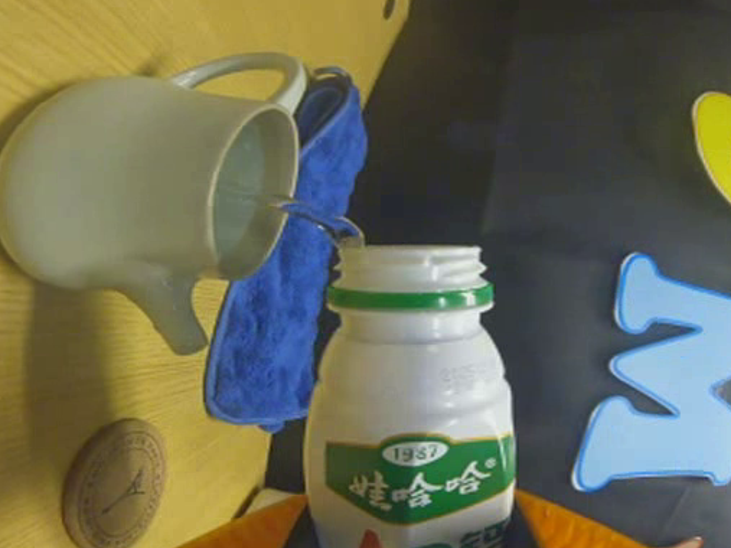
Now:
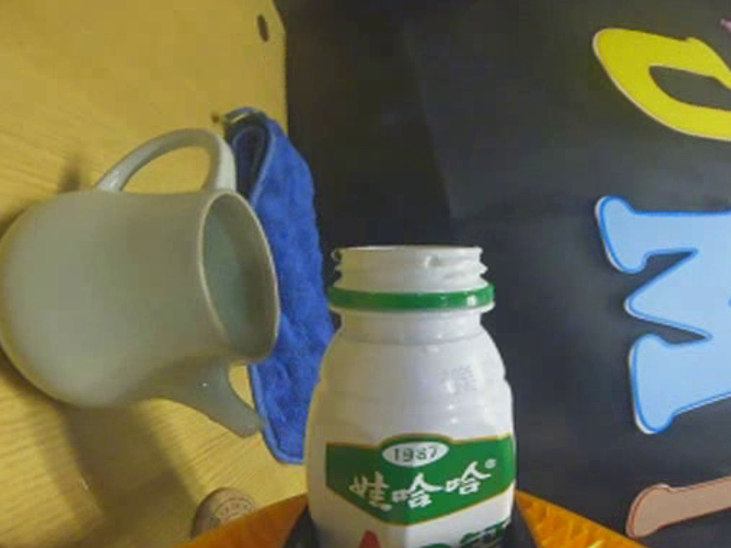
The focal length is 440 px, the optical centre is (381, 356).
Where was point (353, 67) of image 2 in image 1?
[450, 64]
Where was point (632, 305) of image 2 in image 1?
[617, 364]
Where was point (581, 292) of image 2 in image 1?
[574, 338]
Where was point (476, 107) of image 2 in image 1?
[547, 136]
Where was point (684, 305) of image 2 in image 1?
[666, 377]
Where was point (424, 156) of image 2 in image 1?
[479, 164]
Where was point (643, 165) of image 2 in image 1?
[687, 232]
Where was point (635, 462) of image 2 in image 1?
hidden
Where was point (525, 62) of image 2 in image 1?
[612, 111]
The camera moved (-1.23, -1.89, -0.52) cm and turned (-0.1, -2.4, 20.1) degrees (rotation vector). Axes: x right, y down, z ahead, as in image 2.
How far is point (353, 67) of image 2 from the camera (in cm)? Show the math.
Match in image 1: (450, 64)
Lens distortion: too large to triangulate
Depth ≈ 45.1 cm
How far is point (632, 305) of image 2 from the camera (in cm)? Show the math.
Match in image 1: (617, 364)
Lens distortion: too large to triangulate
Depth ≈ 46.2 cm
